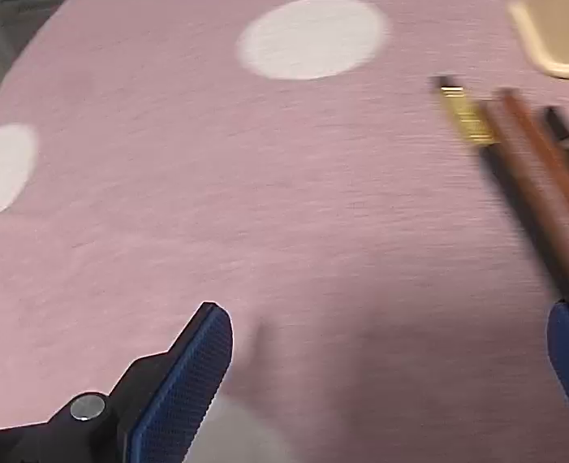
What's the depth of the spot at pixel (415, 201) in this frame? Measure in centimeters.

approx. 16.7cm

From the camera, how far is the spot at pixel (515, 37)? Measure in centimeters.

approx. 20.2cm

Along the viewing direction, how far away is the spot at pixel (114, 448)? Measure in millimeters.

approx. 74mm

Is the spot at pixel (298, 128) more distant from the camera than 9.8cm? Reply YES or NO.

YES

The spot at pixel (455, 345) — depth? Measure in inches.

approx. 5.4in

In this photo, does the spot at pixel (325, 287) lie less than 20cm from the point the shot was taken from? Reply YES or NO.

YES

